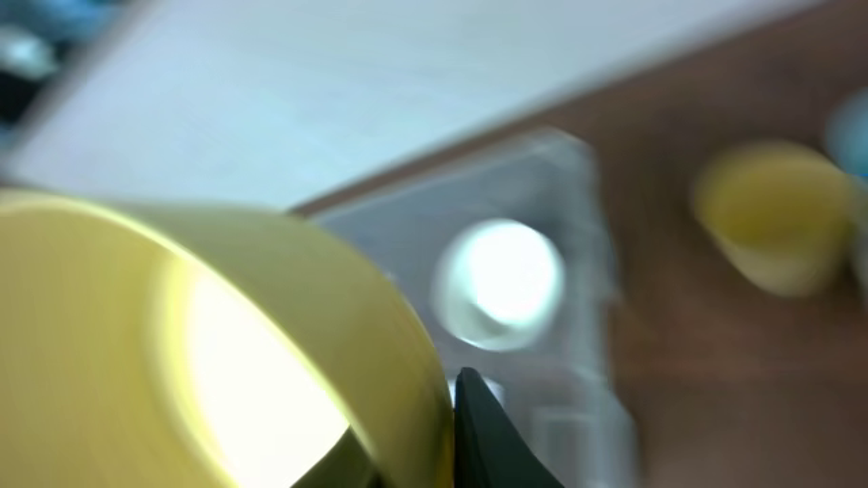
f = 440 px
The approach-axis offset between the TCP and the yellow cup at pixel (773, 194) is 203 millimeters.
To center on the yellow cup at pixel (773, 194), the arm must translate right.
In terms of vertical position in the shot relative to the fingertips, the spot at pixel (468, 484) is further down.
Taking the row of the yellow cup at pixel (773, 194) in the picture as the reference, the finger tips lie below it.
